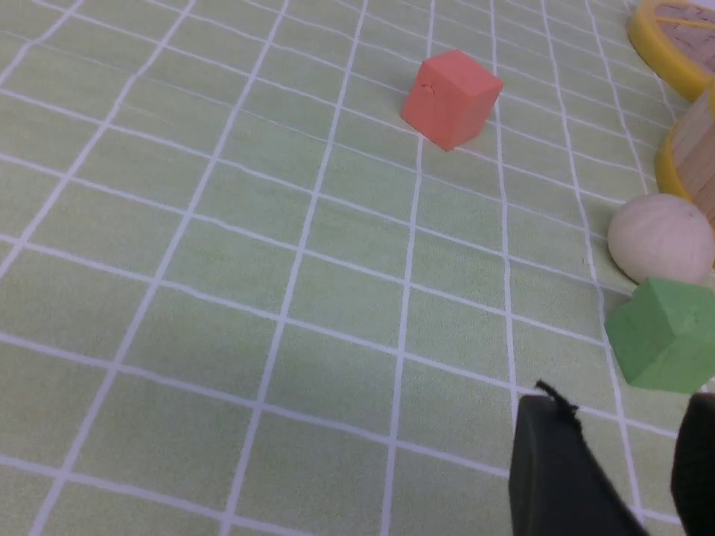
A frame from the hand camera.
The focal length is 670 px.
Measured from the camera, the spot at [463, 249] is 0.315 m away.
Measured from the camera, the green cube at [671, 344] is 0.269 m away.
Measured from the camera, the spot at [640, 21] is 0.565 m away.
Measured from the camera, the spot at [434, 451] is 0.235 m away.
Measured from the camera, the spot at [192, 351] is 0.232 m away.
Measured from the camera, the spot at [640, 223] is 0.326 m away.
